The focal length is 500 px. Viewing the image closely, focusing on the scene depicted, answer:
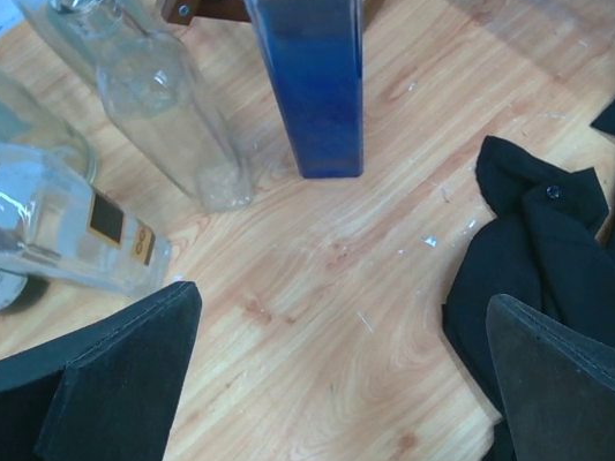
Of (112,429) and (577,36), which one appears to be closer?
(112,429)

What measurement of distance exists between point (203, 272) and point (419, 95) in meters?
0.27

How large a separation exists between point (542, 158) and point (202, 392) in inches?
14.80

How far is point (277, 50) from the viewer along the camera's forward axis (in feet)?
0.95

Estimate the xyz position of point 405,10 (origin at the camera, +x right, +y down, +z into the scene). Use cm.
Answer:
(10.4, -23.1, 51.8)

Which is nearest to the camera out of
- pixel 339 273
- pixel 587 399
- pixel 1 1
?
pixel 587 399

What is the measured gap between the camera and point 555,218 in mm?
396

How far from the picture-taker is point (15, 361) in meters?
0.09

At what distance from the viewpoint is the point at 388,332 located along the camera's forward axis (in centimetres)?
42.8

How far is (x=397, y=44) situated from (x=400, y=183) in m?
0.15

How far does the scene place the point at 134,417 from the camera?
109 millimetres

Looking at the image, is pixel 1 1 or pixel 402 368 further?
pixel 1 1

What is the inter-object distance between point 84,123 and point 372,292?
0.34m

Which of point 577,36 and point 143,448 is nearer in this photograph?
point 143,448

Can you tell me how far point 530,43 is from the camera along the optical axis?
0.49 m

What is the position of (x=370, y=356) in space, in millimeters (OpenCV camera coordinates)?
(55, 109, 425)

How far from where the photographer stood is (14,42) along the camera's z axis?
55.8 centimetres

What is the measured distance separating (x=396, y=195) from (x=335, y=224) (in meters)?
0.06

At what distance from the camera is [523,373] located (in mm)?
114

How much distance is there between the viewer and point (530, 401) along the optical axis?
10.9 centimetres

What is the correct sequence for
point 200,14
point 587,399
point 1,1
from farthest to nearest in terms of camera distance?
point 1,1
point 200,14
point 587,399

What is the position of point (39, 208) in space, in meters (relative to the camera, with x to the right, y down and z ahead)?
(-0.148, -0.012, 0.286)

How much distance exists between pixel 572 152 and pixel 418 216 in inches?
6.34
